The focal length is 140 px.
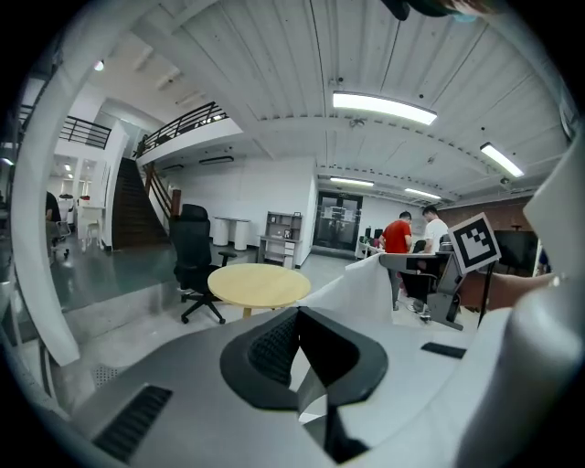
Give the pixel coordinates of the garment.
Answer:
(358, 286)

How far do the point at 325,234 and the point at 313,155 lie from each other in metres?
2.978

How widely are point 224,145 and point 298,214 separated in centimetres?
263.5

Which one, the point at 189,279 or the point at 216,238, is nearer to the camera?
the point at 189,279

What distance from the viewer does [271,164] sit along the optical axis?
131.98 inches

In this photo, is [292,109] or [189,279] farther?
[292,109]

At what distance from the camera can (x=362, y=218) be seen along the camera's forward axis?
4768 millimetres

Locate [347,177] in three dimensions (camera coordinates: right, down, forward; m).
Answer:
(1.406, -1.613, 3.408)

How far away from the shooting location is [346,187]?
4.713 metres

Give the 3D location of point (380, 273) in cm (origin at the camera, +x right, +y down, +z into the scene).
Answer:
(15.8, 6.7, 22.8)

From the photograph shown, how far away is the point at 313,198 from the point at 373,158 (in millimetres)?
1918

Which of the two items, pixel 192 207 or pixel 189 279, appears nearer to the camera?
pixel 189 279

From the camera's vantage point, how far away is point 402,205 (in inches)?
171.41

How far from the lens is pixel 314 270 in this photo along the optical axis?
3.396m

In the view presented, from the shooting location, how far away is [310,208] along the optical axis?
11.851ft

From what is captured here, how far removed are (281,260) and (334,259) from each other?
2302 mm

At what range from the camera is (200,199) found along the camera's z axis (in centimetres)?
382.4

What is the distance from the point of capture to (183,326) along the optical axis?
3.148ft
